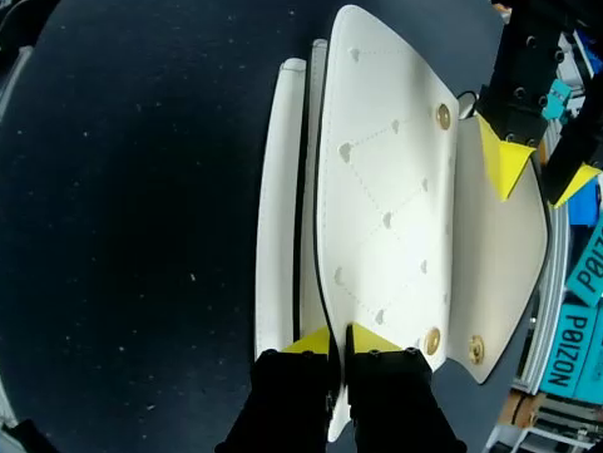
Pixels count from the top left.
- depth reading for the point at <464, 308> (centimetres): 15.0
- the point at <419, 60> camera distance (centimetres): 12.6
- closer: the point at <567, 251> or the point at <198, 252>: point at <198, 252>
- the point at <273, 328>/the point at <118, 275> closer to camera: point at <118, 275>
- point-to-point distance the point at <198, 252>–the point at <419, 60> (centimetres): 16.6
- the point at <293, 291> z distance from camera (centimetres): 14.9
